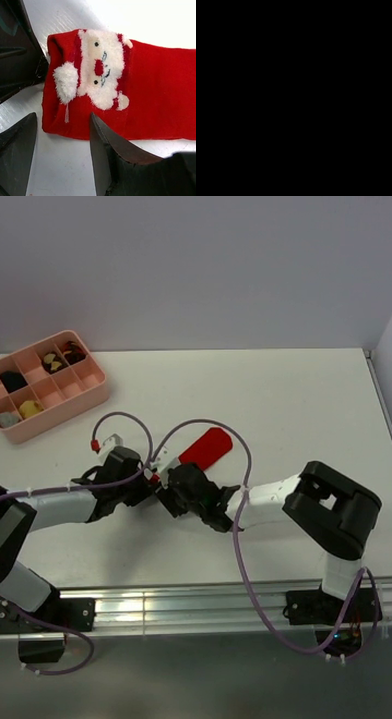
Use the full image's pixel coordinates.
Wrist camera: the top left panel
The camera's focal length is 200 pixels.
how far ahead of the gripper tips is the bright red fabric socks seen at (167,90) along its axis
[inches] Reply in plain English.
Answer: I'd say 0.9 in.
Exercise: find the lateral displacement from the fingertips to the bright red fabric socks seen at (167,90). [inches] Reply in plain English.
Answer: 3.2 in to the right or so.
